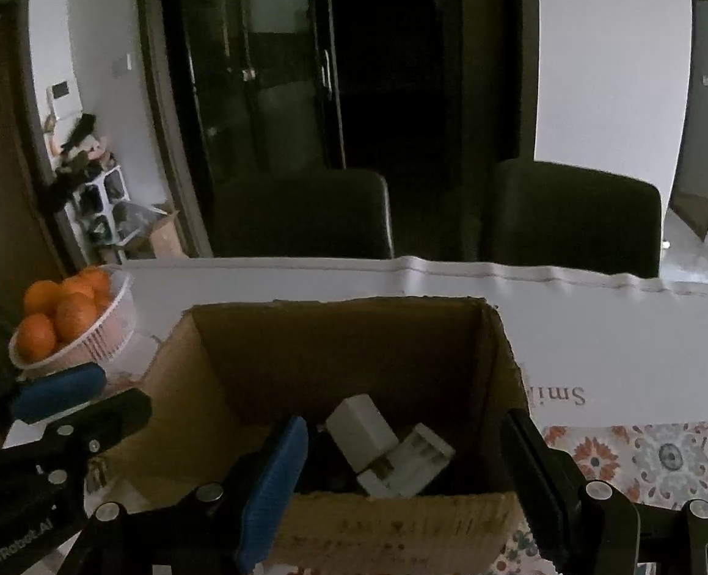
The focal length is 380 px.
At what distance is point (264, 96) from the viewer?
4.605 ft

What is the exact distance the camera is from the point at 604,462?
0.859ft

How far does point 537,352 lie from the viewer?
0.393m

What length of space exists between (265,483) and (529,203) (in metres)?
0.723

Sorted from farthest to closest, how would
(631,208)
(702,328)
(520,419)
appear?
(631,208) > (702,328) > (520,419)

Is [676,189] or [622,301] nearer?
[622,301]

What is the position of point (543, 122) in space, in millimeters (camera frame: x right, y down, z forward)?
(625, -585, 1086)

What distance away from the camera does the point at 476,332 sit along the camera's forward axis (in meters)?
0.257

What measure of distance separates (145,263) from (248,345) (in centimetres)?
58.6

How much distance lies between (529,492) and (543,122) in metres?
1.331

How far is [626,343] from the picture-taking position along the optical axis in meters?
0.378

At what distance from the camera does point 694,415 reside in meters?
0.267

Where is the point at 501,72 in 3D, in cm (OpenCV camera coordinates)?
(54.2, -86.2, 122.3)

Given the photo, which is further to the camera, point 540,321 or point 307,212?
point 307,212

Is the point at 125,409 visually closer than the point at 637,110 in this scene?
Yes

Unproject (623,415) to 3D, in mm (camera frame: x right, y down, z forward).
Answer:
(274, 128, 297)

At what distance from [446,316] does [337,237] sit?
1.413 feet

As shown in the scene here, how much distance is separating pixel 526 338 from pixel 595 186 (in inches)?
16.68

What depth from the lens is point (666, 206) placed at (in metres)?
1.089

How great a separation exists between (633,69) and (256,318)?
1.408 m

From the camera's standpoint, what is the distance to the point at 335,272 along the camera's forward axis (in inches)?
23.09

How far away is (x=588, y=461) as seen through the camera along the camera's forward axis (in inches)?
10.54

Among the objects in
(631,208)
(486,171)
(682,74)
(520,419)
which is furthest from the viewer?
(486,171)
